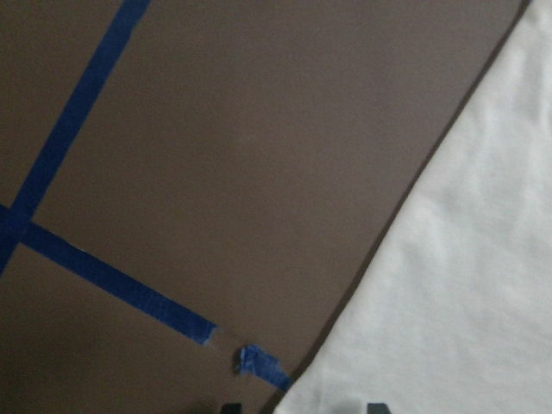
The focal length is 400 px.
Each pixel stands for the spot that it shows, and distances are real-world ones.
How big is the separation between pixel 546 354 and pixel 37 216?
20.8cm

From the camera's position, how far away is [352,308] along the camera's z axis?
6.19 inches

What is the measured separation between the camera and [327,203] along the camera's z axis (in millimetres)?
158

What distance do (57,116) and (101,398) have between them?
0.114 metres

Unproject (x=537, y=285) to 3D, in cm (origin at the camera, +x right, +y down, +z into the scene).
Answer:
(10.1, 2.9, 15.5)

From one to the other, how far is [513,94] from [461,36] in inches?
1.19

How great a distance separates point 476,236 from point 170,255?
0.394 feet

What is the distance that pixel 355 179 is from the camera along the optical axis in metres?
0.158

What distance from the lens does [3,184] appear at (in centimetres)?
16.1

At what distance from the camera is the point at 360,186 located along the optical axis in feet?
0.517

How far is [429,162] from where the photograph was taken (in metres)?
0.157

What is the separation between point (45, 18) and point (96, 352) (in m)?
0.136

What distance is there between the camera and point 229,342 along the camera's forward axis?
158mm

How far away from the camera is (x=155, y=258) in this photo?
0.521 feet

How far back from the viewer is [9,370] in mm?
159

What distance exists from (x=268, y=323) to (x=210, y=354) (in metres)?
0.026

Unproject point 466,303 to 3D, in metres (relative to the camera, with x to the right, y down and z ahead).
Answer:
(0.074, 0.036, 0.156)

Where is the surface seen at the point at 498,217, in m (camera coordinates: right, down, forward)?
(0.087, 0.003, 0.156)
